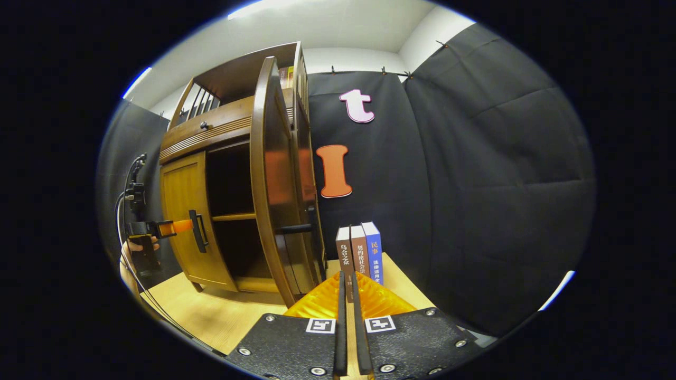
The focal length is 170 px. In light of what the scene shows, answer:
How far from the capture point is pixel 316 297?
94mm

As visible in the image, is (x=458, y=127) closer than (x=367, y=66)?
Yes

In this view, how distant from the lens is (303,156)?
0.488 metres

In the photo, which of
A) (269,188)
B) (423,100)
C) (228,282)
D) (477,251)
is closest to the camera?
(269,188)

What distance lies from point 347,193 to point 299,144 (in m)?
0.549

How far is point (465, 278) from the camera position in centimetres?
59.7

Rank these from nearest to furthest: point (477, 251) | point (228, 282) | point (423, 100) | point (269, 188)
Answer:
point (269, 188)
point (228, 282)
point (477, 251)
point (423, 100)

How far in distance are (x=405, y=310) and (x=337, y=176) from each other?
887 mm

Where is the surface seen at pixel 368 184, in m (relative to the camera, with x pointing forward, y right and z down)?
(0.934, 0.162, -0.056)

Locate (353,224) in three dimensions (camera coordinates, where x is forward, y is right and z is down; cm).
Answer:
(93.5, 7.6, 19.4)

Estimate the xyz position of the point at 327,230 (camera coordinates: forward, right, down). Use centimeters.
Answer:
(93.7, -7.3, 24.0)

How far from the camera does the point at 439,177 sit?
84.3 cm

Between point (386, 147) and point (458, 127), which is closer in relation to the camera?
point (458, 127)

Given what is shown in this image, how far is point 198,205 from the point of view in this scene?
38.6 cm

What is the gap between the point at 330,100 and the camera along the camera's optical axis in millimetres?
936

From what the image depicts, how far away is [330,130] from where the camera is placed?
0.935 m

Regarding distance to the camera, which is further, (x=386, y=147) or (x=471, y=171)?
(x=386, y=147)

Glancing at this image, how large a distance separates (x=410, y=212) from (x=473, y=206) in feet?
1.261

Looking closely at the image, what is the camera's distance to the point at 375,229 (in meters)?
0.486

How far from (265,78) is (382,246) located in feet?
3.267

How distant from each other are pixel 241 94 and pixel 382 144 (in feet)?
3.210

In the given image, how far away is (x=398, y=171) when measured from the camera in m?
0.928

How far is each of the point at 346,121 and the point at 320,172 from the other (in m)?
0.396
